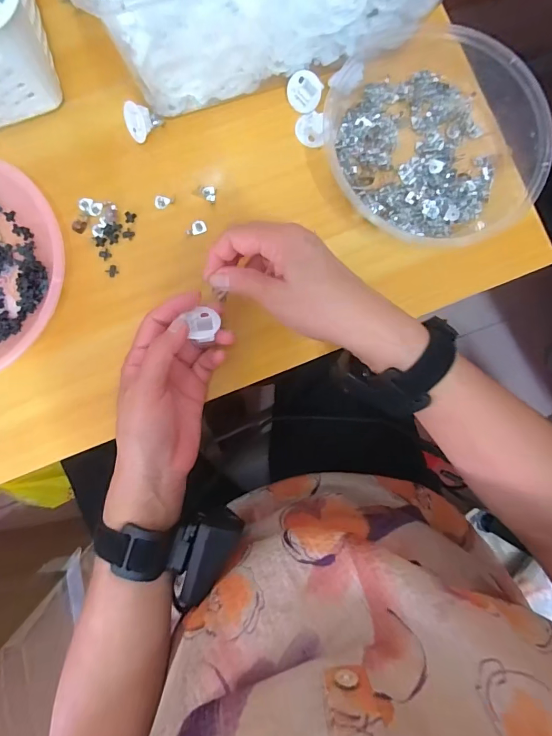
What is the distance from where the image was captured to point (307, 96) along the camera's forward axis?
0.361 meters

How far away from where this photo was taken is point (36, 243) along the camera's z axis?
1.123 ft

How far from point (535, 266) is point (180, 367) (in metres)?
0.329

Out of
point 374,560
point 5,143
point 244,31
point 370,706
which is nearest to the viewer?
point 370,706

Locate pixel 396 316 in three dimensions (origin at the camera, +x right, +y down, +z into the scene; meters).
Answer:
(0.077, -0.034, 0.273)

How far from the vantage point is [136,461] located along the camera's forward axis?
0.291 metres

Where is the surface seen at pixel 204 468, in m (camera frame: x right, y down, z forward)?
(-0.091, 0.122, 0.525)

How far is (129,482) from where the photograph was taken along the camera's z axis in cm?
29.3

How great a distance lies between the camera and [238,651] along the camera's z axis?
0.951 ft

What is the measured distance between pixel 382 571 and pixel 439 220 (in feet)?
0.929

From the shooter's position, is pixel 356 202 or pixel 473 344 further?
pixel 473 344

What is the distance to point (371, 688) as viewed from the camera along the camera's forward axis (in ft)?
0.769

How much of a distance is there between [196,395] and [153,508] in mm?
89

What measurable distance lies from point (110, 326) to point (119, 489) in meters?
0.141

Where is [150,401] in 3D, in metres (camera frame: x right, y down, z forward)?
(-0.088, 0.022, 0.289)

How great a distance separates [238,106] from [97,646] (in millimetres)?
443

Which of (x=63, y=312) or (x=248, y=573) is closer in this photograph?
(x=248, y=573)

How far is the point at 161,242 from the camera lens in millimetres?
359

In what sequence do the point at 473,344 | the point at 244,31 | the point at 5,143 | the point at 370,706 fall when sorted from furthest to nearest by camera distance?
the point at 473,344 > the point at 5,143 > the point at 244,31 > the point at 370,706

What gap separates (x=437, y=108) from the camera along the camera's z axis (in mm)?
378

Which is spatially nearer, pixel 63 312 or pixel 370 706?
pixel 370 706

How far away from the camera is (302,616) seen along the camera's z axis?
0.289m

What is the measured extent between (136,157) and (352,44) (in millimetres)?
216
